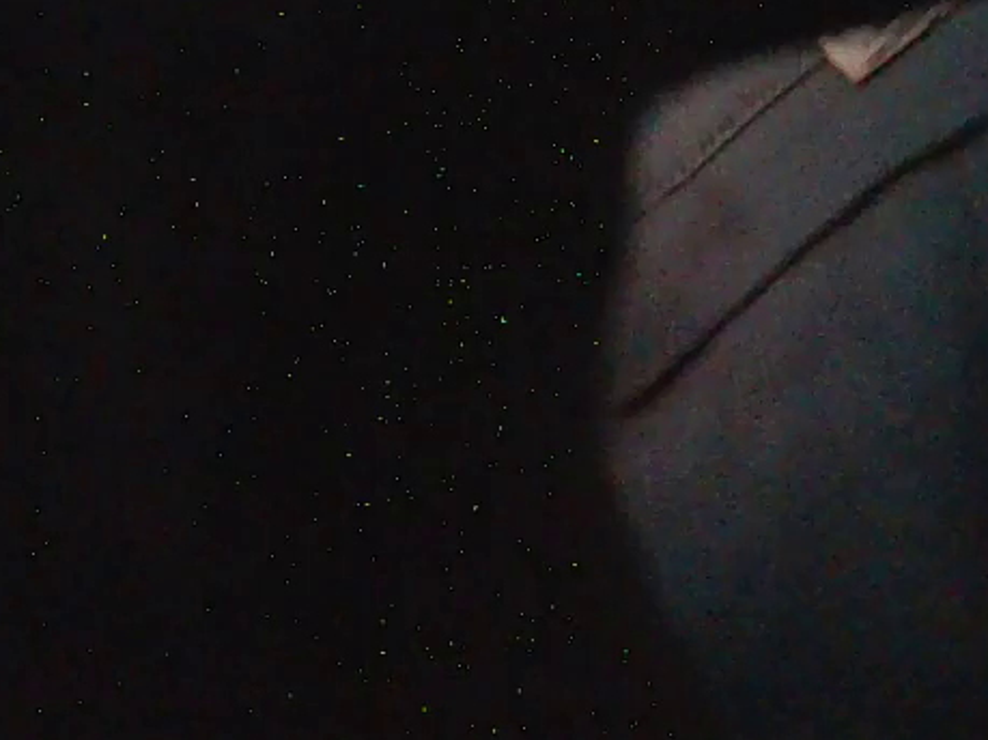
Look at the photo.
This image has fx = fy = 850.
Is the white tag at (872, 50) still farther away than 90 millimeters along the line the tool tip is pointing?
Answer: no
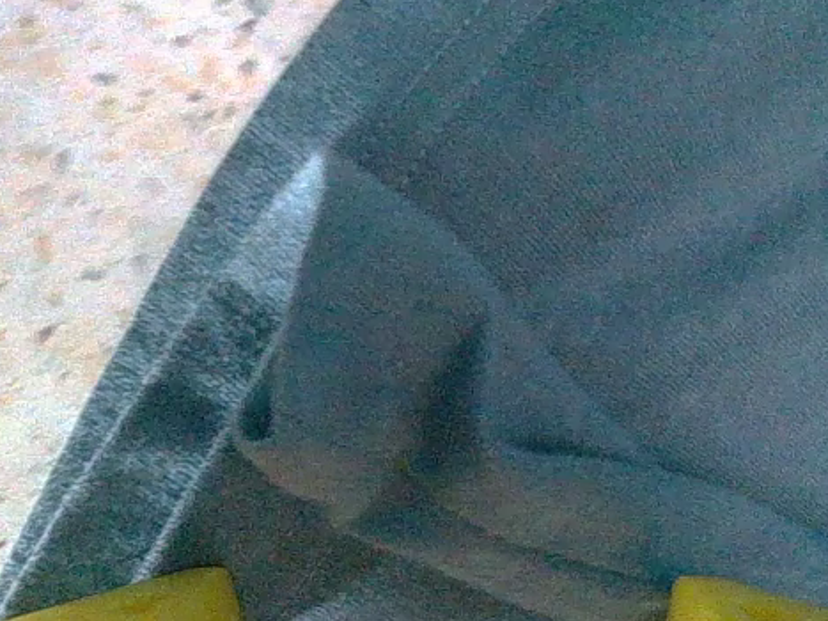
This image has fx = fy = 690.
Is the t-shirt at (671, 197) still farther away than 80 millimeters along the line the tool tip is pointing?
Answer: no
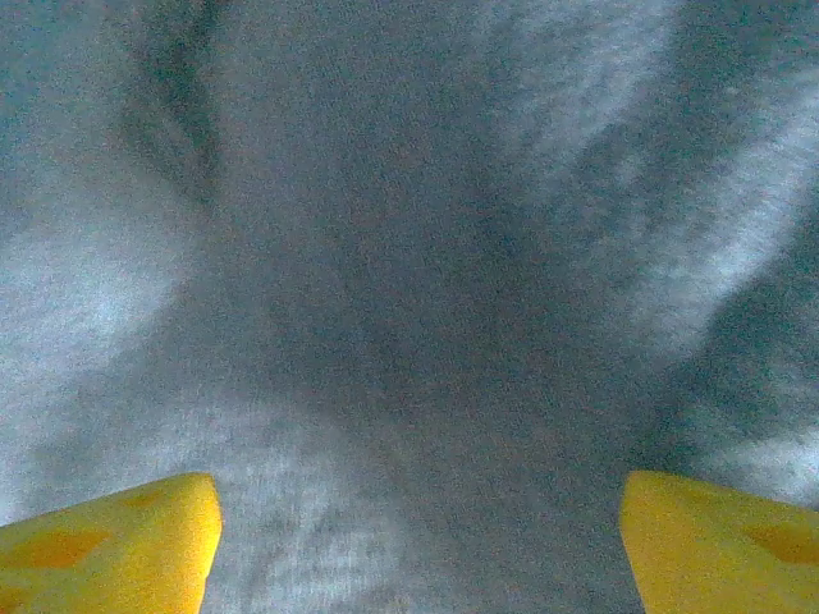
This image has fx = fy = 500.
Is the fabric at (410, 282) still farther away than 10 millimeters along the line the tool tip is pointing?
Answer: yes
